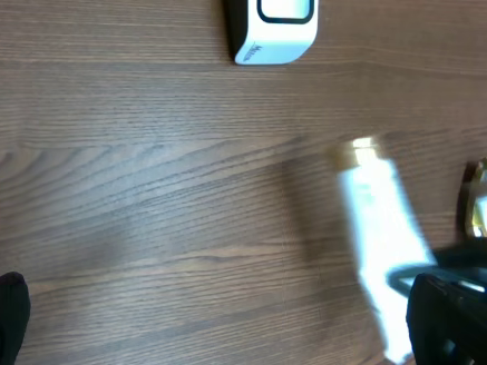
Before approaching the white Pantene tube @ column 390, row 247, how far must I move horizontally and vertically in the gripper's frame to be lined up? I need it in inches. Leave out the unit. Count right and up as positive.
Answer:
(6.3, -5.3)
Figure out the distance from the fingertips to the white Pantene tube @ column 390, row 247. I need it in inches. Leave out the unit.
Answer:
11.0
